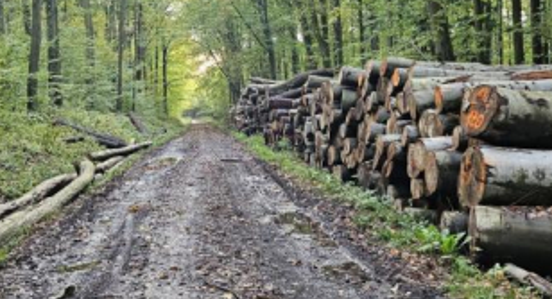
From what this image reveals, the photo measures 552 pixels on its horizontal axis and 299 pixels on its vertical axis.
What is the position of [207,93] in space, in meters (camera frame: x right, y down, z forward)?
(-8.56, -6.76, 62.26)

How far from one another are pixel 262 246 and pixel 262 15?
2304 centimetres

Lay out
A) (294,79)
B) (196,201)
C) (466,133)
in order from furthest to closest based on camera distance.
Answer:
1. (294,79)
2. (196,201)
3. (466,133)

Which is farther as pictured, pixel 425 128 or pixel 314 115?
pixel 314 115

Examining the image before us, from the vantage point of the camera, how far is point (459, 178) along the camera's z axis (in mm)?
6449

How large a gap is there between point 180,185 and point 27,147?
181 inches

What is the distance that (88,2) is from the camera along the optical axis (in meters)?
29.6

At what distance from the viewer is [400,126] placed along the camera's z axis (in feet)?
27.3

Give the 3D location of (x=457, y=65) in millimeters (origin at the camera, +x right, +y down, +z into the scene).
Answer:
(3319, -1554, 9839)

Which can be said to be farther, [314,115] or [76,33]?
[76,33]

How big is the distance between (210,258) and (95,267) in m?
1.29

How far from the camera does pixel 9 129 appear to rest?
13.7 meters

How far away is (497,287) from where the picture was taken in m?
5.00

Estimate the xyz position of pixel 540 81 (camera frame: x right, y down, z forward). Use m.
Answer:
(3.93, -1.02, 8.09)

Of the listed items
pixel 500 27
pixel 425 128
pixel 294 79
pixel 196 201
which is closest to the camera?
pixel 425 128

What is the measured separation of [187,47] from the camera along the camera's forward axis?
48101mm

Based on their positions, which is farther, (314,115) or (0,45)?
(0,45)

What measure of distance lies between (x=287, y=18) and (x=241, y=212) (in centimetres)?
1831

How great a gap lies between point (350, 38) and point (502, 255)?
64.6ft

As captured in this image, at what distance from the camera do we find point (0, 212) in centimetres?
719

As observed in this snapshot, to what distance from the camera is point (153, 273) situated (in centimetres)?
539

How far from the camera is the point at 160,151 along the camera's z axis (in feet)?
57.5

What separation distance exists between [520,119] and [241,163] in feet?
29.0
